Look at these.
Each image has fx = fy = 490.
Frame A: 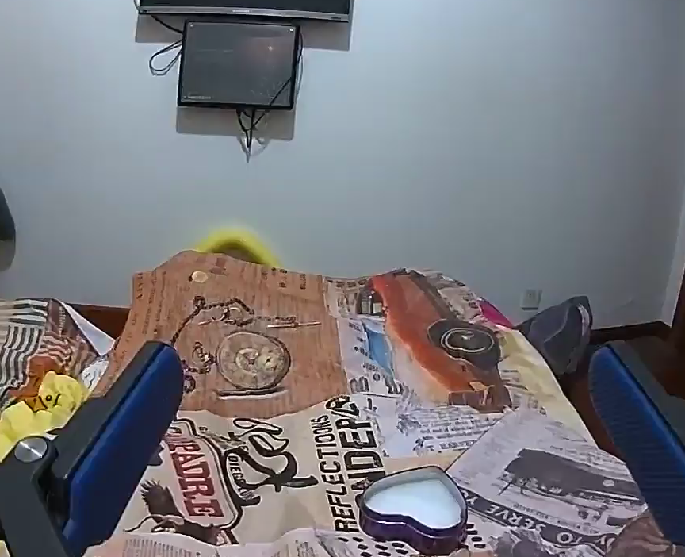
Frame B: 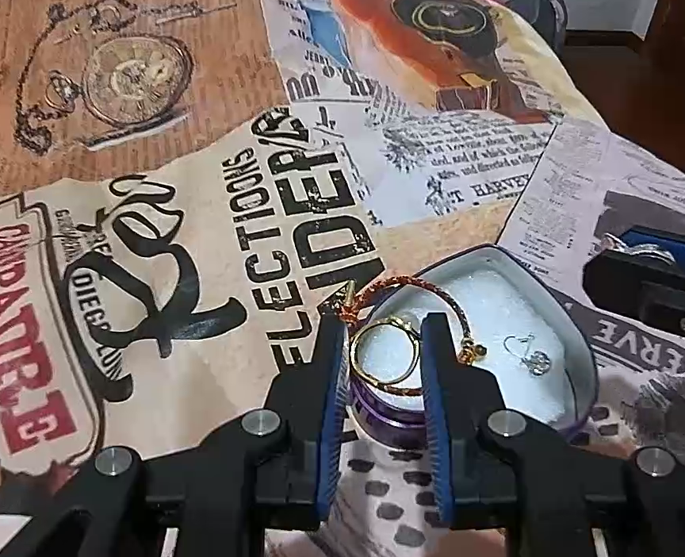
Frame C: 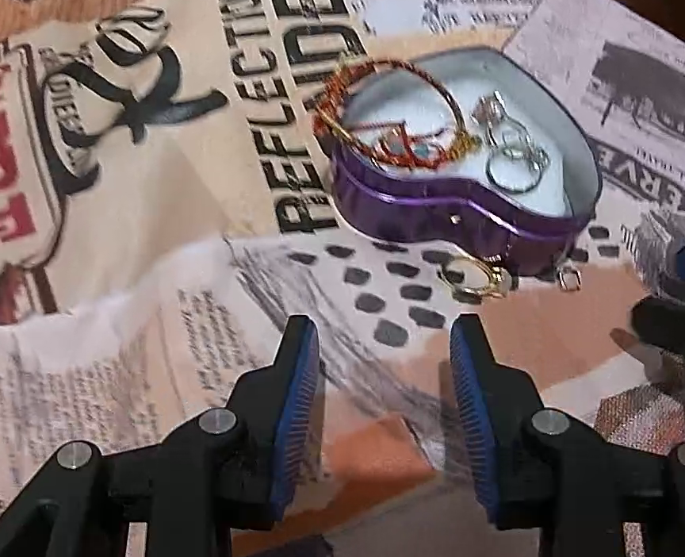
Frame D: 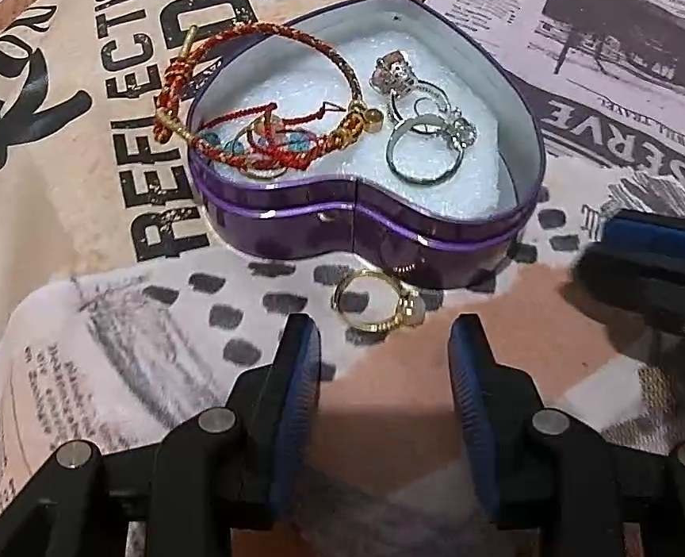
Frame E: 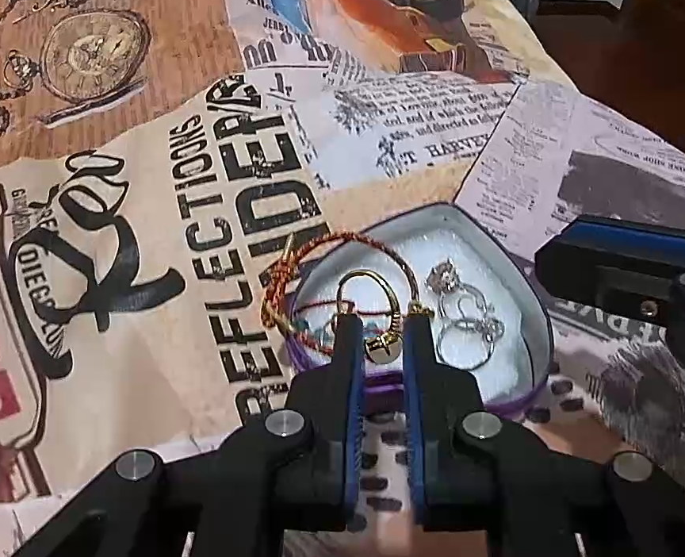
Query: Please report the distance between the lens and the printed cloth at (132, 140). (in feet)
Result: 1.0 feet
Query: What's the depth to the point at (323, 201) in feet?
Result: 0.8 feet
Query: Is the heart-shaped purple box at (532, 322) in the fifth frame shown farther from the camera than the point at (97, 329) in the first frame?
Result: no
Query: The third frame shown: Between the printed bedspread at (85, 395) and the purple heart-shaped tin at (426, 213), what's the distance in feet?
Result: 0.4 feet
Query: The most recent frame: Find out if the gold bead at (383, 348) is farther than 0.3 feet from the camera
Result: yes
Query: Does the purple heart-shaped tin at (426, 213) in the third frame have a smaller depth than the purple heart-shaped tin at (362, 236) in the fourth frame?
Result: no
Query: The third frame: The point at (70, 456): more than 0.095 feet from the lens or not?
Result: yes
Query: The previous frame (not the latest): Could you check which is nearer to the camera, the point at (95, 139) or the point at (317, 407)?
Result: the point at (317, 407)
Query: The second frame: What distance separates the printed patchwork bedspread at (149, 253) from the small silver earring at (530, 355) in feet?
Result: 0.7 feet
